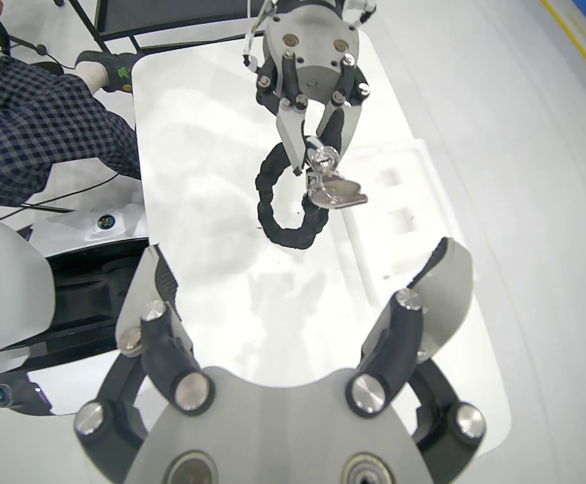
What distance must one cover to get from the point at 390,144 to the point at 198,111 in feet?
1.37

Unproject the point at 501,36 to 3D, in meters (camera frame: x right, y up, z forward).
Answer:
(1.479, 1.441, 1.392)

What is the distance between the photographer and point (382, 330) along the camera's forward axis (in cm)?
7.9

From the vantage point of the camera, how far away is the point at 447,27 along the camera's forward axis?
1.36m

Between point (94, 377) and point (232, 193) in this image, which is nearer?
point (232, 193)

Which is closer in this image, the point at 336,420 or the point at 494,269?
the point at 336,420

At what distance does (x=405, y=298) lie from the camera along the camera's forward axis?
0.08 metres

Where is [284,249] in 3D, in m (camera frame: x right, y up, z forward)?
(-0.021, -0.012, 0.453)

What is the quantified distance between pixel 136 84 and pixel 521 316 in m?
1.76

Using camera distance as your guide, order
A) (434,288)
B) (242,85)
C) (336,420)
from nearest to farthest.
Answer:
(336,420) < (434,288) < (242,85)

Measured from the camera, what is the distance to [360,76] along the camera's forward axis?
0.17 metres

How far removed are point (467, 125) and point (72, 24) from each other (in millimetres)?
2415

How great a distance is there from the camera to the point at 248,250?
447mm

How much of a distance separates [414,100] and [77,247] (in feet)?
5.45

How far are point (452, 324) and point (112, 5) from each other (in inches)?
52.06

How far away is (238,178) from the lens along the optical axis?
18.38 inches

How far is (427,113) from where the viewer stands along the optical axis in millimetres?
1240

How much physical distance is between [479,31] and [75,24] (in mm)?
2621

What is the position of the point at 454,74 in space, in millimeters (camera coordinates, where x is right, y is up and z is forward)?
(992, 1026, 1301)

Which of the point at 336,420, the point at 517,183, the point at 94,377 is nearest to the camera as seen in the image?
the point at 336,420

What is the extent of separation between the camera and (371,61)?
0.54 m

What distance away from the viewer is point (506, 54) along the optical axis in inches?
53.75

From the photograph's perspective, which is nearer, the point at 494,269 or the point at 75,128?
the point at 75,128
